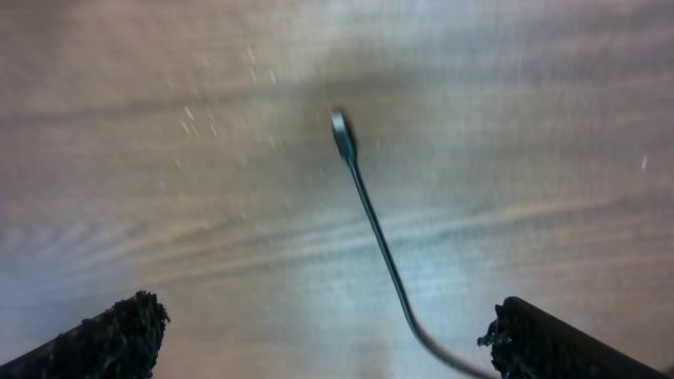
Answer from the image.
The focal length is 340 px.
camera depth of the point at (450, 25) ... 19.3 centimetres
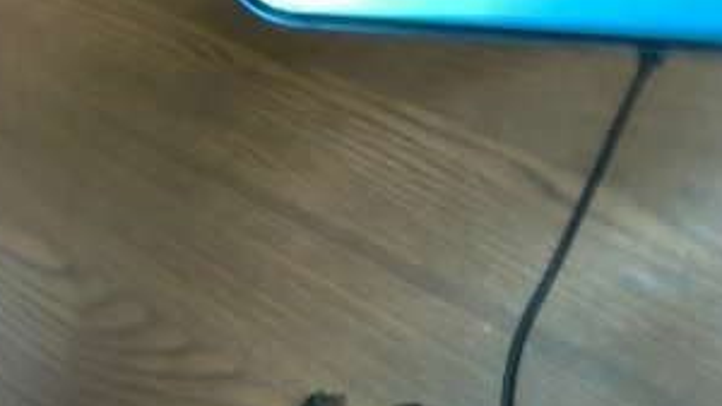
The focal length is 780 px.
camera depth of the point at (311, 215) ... 41.6 centimetres
